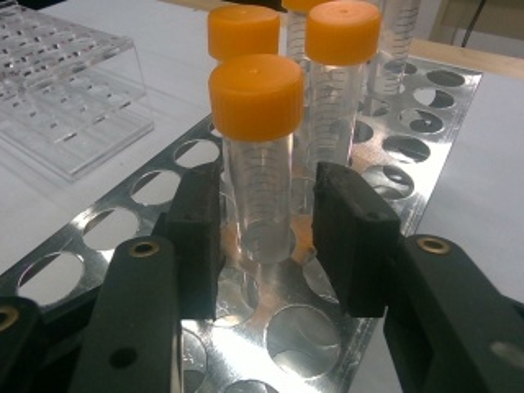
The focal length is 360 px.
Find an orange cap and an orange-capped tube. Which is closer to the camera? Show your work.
Orange cap: pixel (256, 82), depth ≈ 7.5 cm
Orange-capped tube: pixel (243, 25), depth ≈ 9.6 cm
Comparison: 7.5 < 9.6
Closer: orange cap
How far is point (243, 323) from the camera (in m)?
0.097
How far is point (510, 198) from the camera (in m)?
0.222
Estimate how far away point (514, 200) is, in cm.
22.1
